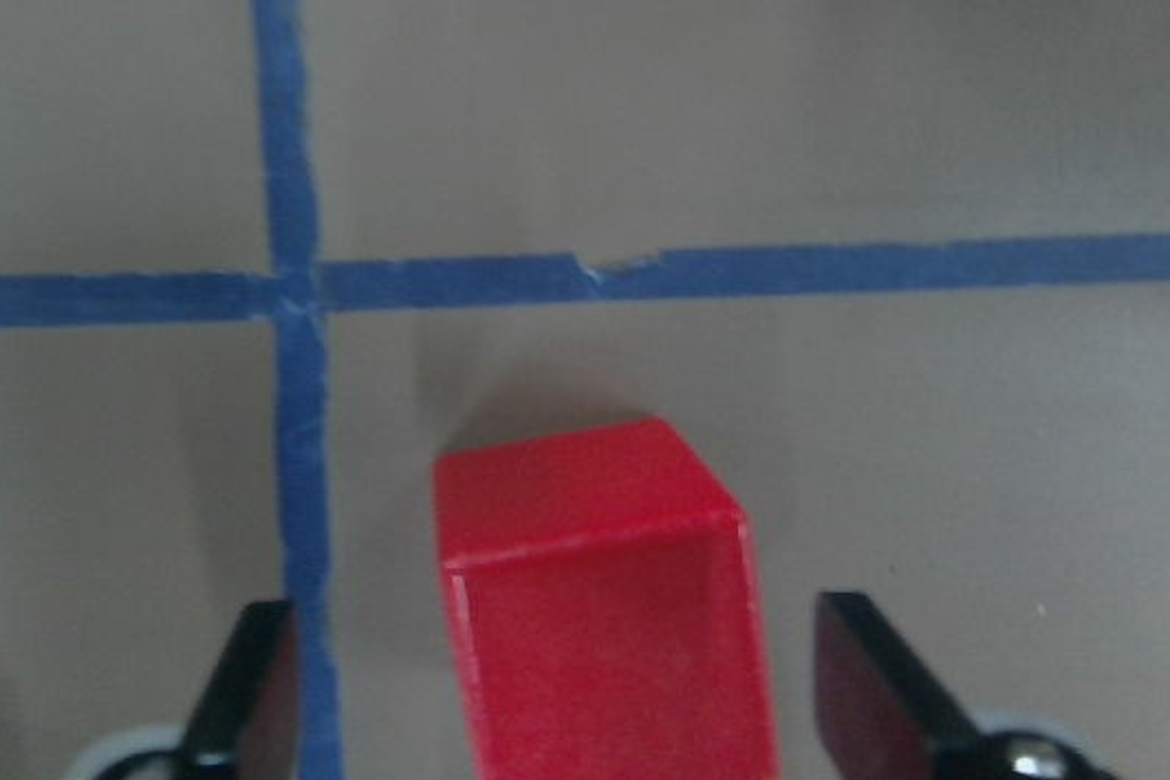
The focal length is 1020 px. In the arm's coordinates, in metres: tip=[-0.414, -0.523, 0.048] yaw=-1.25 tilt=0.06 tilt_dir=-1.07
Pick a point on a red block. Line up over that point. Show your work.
Red block: at (600, 589)
Going straight down, the gripper lands at: (548, 629)
Gap right in the picture ≈ 0.007 m
Gap up in the picture ≈ 0.006 m
Picture right, in the arm's axes = (cos(yaw), sin(yaw)) = (cos(-1.25), sin(-1.25)) = (0.315, -0.949)
Picture up, in the arm's axes = (-sin(yaw), cos(yaw)) = (0.949, 0.315)
Move = gap right * picture right + gap up * picture up = 0.007 * (0.315, -0.949) + 0.006 * (0.949, 0.315) = (0.008, -0.005) m
Target = tip + move = (-0.414, -0.523) + (0.008, -0.005) = (-0.406, -0.528) m
Distance to move = sqrt(0.008^2 + (-0.005)^2) = 0.009 m
Lined up before the move (within 0.02 m)? 0.009 < 0.02, so yes
